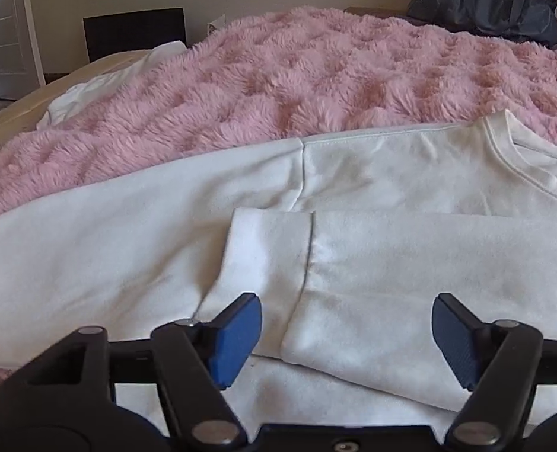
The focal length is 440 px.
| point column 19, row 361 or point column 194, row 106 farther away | Point column 194, row 106 |
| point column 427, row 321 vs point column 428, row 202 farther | Point column 428, row 202 |
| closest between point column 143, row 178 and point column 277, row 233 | Point column 277, row 233 |
